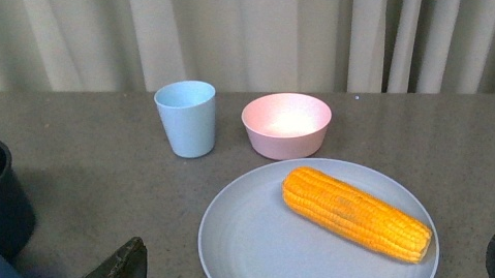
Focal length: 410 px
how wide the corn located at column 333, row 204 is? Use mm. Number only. 47
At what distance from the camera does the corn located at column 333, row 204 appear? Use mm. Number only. 400
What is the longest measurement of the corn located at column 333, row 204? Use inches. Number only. 6.1
